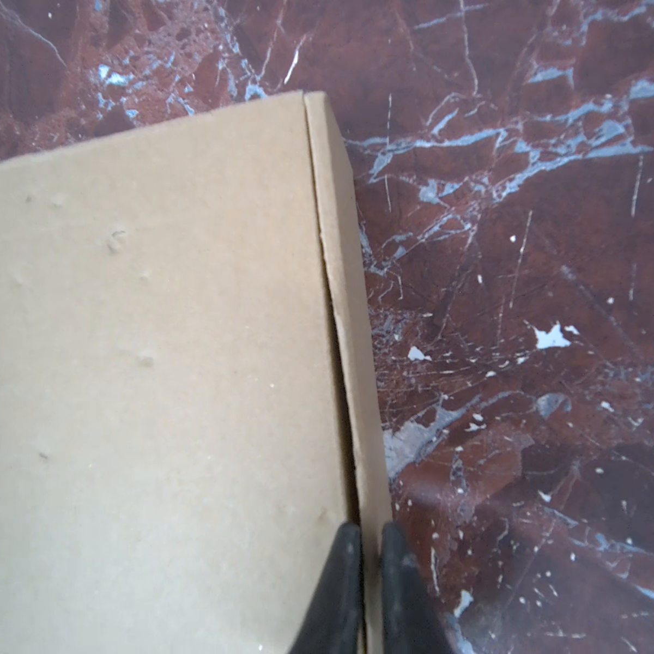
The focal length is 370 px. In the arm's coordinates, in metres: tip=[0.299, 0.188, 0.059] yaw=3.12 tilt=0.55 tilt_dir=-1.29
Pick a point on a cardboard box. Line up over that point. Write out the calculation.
Cardboard box: pixel (137, 437)
Going straight down, the gripper lands at: (372, 531)
Error right in the picture ≈ -0.069 m
Error up in the picture ≈ 0.021 m
Picture right, in the arm's axes = (cos(yaw), sin(yaw)) = (cos(3.12), sin(3.12)) = (-1.000, 0.022)
Picture up, in the arm's axes = (-sin(yaw), cos(yaw)) = (-0.022, -1.000)
Move = error right × picture right + error up × picture up = -0.069 × (-1.000, 0.022) + 0.021 × (-0.022, -1.000) = (0.069, -0.023) m
New position = tip + move = (0.299, 0.188) + (0.069, -0.023) = (0.368, 0.165) m
Length of the move = √(0.069² + (-0.023)²) = 0.073 m
Lined up already (within 0.02 m)? 0.073 ≥ 0.02, so no
